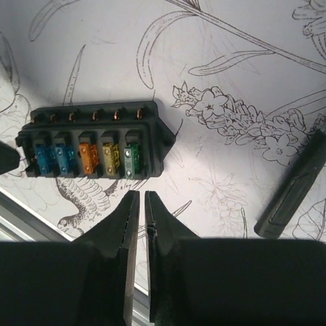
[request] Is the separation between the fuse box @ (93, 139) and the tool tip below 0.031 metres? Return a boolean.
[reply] false
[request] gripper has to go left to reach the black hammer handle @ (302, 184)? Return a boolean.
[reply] false
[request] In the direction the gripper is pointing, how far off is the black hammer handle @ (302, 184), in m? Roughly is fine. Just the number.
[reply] 0.01
